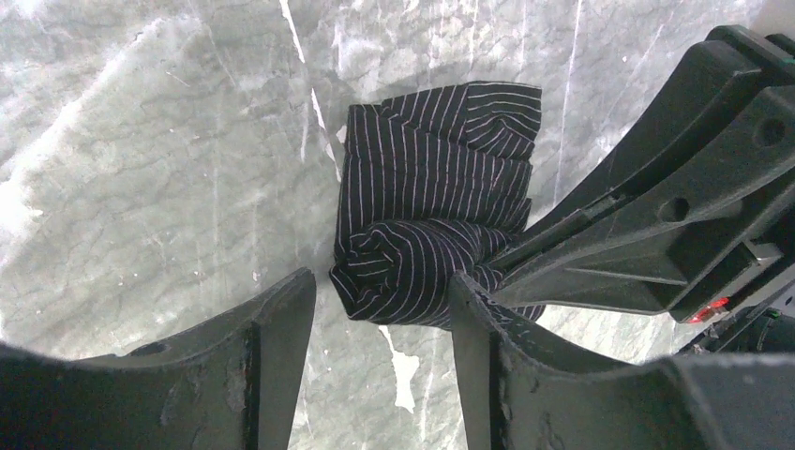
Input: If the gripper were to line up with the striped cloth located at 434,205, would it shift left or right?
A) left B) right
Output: B
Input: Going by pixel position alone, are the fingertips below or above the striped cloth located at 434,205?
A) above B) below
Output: B
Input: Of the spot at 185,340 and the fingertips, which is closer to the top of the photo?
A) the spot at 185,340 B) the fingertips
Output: B
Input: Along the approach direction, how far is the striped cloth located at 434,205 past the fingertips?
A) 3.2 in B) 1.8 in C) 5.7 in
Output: B
